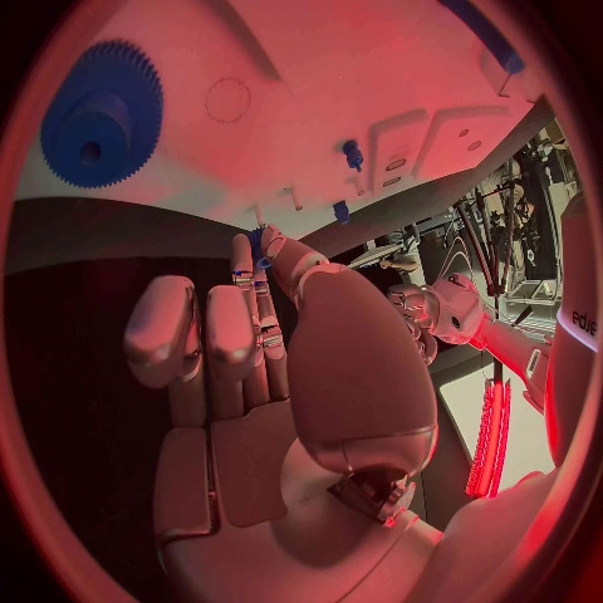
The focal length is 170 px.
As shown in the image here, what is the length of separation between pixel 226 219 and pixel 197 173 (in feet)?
0.229

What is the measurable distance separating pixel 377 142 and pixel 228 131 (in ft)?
0.378

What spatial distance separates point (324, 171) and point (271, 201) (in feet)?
0.194

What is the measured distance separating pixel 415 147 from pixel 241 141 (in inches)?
6.36

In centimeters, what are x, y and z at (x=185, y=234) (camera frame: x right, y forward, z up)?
(-12.1, 15.5, 5.9)

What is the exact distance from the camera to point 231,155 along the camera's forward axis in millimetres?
91

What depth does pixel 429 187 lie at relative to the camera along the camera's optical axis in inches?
9.15

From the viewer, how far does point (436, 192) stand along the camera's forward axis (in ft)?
0.860

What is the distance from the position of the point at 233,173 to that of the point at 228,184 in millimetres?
10

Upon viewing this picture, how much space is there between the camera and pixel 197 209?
0.125 metres

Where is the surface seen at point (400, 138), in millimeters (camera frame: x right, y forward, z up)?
(89, 103, 113)

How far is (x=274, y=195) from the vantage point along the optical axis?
0.511ft

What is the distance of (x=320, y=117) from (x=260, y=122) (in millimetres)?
39

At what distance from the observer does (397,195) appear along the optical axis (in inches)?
9.49

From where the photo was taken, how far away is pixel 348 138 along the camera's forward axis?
0.354ft

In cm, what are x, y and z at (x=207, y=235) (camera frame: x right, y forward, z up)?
(-10.7, 18.1, 6.4)

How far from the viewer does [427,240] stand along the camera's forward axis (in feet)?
3.975

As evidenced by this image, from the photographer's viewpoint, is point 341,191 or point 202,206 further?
point 341,191

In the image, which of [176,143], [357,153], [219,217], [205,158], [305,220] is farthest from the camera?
[305,220]

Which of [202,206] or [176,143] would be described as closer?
[176,143]

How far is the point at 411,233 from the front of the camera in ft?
3.832

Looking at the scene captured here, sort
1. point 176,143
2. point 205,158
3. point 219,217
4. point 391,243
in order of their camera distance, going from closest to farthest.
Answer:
point 176,143
point 205,158
point 219,217
point 391,243

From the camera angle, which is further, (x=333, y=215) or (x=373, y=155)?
(x=333, y=215)
